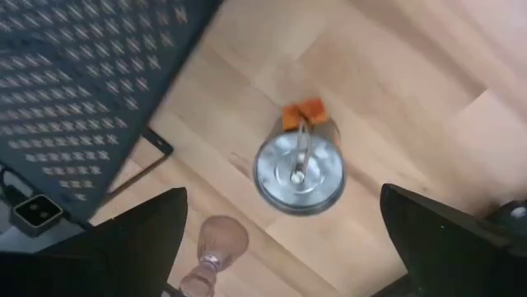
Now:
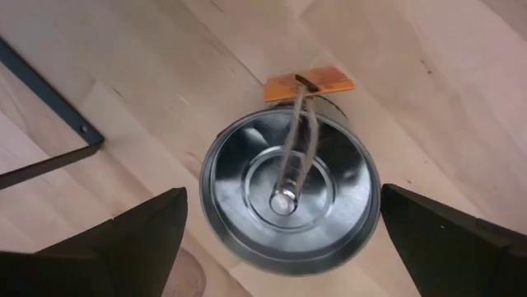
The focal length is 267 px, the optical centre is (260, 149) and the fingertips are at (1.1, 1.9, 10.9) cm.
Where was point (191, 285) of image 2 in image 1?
[238, 240]
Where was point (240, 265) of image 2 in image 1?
[275, 221]
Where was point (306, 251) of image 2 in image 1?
[312, 204]
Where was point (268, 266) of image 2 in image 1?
[294, 213]
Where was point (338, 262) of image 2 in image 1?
[328, 206]
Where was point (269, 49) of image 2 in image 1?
[280, 83]
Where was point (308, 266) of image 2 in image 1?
[313, 211]
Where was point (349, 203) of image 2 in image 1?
[331, 174]
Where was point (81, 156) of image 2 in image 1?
[159, 162]
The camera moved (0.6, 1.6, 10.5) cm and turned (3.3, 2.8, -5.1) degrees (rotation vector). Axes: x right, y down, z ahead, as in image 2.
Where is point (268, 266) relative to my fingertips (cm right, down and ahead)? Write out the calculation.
Same point in image 1: (294, 213)
Lens distortion: small
Without the rotation = (294, 213) rotated by (-3.3, -2.8, 5.1) degrees = (275, 231)
Shift in y = 231 - 266 = -35 px
Pixels from centre = 231 - 149 = 82 px
Depth = (focal length × move down - pixels from centre × move ahead) / shift = (267 × 1.6 - 82 × 10.5) / (-35) = (427.2 - 861) / (-35) = -433.8 / (-35) = 12.4 cm
Right of the camera = (x - centre x) × depth / focal length = (268 - 260) × 12.4 / 267 = 0.4 cm
Down from the camera = (y - centre y) × depth / focal length = (266 - 149) × 12.4 / 267 = 5.4 cm
Offset = (right, down, depth) - fingertips = (0.4, 5.4, 12.4) - (1.1, 1.9, 10.9) = (-0.7, 3.5, 1.5) cm
Between the fingers? no
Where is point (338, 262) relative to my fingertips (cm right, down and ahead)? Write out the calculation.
Same point in image 1: (328, 206)
Lens distortion: small
Without the rotation = (328, 206) rotated by (-3.3, -2.8, 5.1) degrees = (309, 227)
Shift in y = 227 - 262 = -35 px
Pixels from centre = 227 - 149 = 78 px
Depth = (focal length × move down - pixels from centre × move ahead) / shift = (267 × 1.6 - 78 × 10.5) / (-35) = (427.2 - 819) / (-35) = -391.8 / (-35) = 11.2 cm
Right of the camera = (x - centre x) × depth / focal length = (338 - 260) × 11.2 / 267 = 3.3 cm
Down from the camera = (y - centre y) × depth / focal length = (262 - 149) × 11.2 / 267 = 4.7 cm
Offset = (right, down, depth) - fingertips = (3.3, 4.7, 11.2) - (1.1, 1.9, 10.9) = (2.2, 2.8, 0.3) cm
Between the fingers? no
